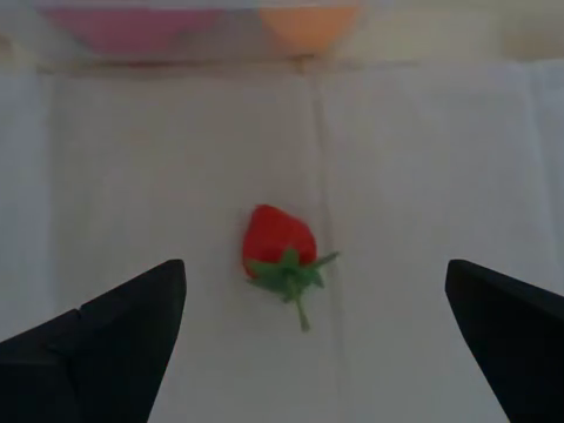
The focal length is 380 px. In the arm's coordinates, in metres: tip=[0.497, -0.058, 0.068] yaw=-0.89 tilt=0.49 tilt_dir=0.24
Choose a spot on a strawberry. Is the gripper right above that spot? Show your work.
Strawberry: pixel (280, 249)
Spot straight below the gripper: (288, 272)
Error right in the image ≈ -0.003 m
Error up in the image ≈ 0.009 m
Image right, in the arm's axes = (cos(yaw), sin(yaw)) = (cos(-0.89), sin(-0.89)) = (0.629, -0.777)
Image up, in the arm's axes = (-sin(yaw), cos(yaw)) = (0.777, 0.629)
Move = error right × image right + error up × image up = -0.003 × (0.629, -0.777) + 0.009 × (0.777, 0.629) = (0.005, 0.008) m
New position = tip + move = (0.497, -0.058) + (0.005, 0.008) = (0.502, -0.050) m
Length of the move = √(0.005² + 0.008²) = 0.009 m
Lined up (within 0.02 m)? 0.009 < 0.02, so yes
